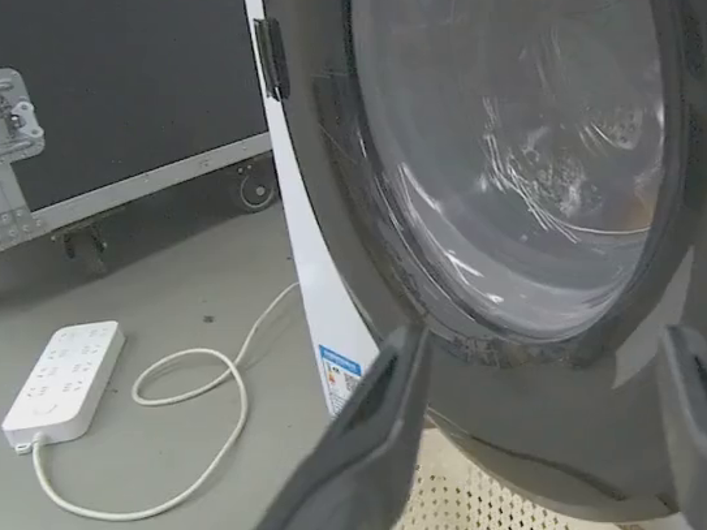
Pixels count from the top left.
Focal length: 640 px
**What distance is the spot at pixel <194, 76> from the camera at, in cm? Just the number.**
127.4

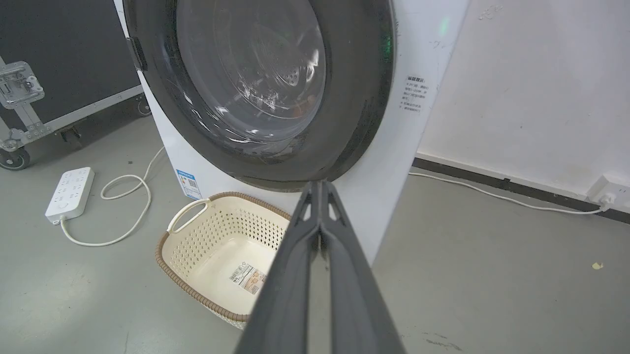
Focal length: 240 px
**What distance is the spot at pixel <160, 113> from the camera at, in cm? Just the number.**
57.1

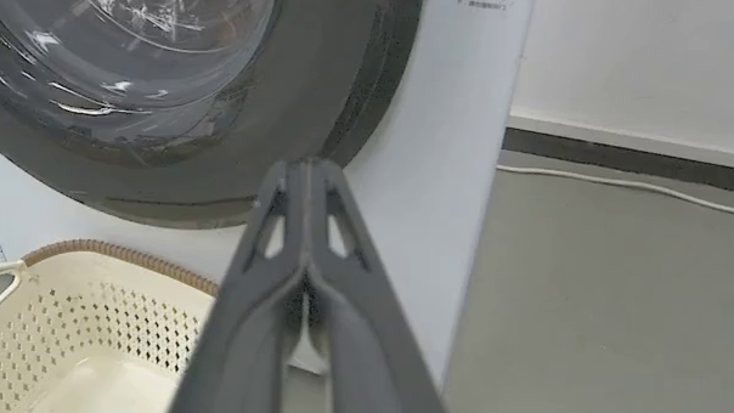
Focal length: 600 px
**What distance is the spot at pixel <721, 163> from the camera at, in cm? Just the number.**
95.5

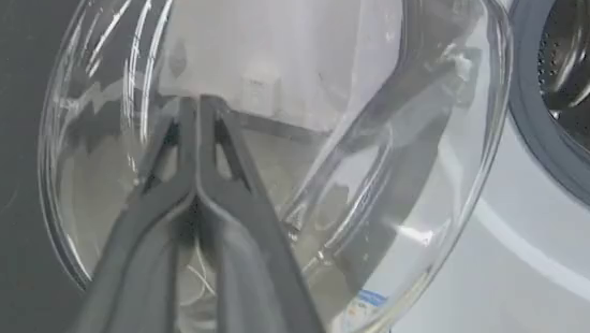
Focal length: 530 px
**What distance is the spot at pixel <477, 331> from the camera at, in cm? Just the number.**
64.8

